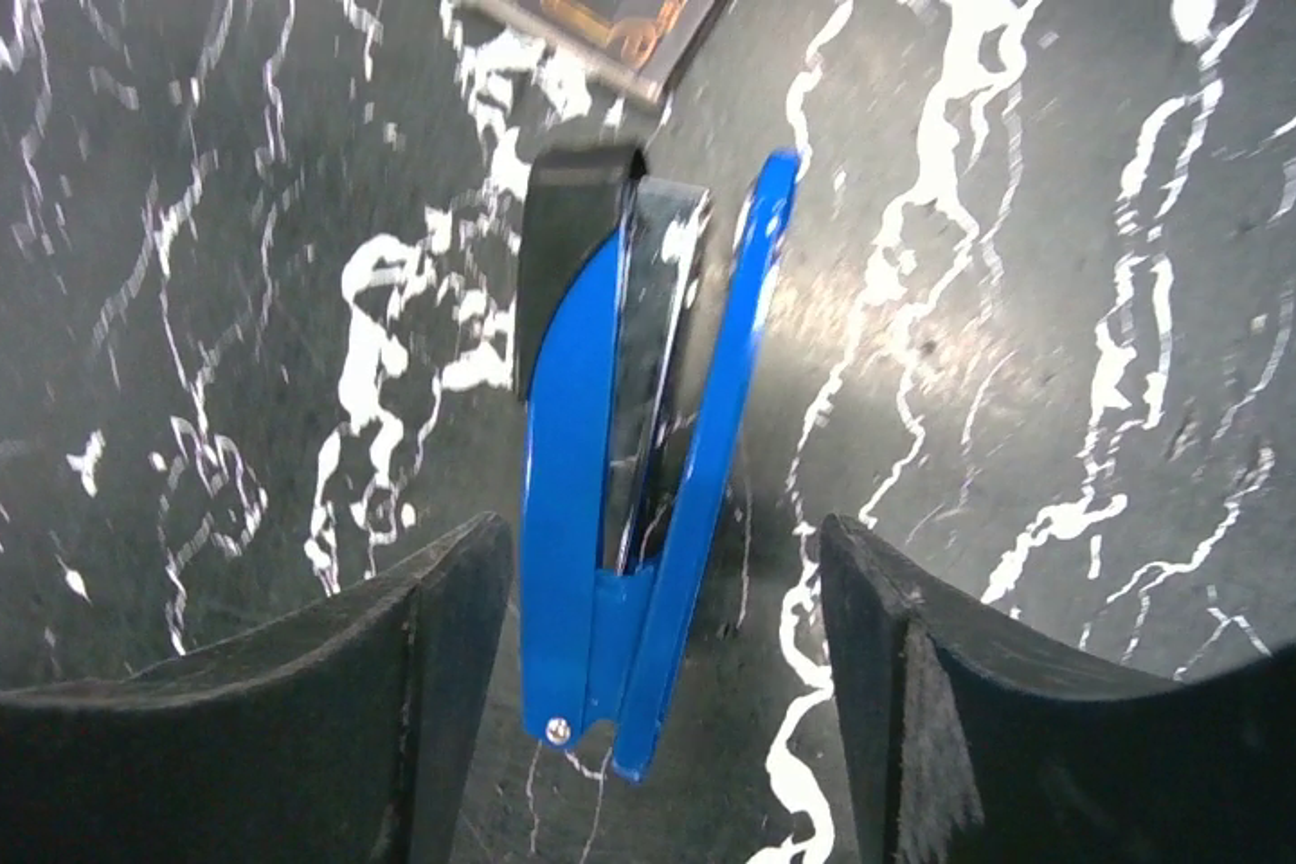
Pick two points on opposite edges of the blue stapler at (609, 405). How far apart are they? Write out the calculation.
Real size ≈ 14.7 cm
Endpoints: (532, 735), (663, 180)
Apparent size = √((663 - 532)² + (735 - 180)²) = 570 px
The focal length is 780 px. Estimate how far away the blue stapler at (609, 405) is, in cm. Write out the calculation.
Depth = focal length · real size / apparent size = 780 · 14.7 / 570 = 20.1 cm
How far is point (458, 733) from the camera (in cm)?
11.4
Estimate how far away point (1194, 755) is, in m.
0.04
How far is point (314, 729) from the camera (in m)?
0.07
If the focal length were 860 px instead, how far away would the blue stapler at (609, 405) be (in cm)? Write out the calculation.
Depth = focal length · real size / apparent size = 860 · 14.7 / 570 = 22.2 cm
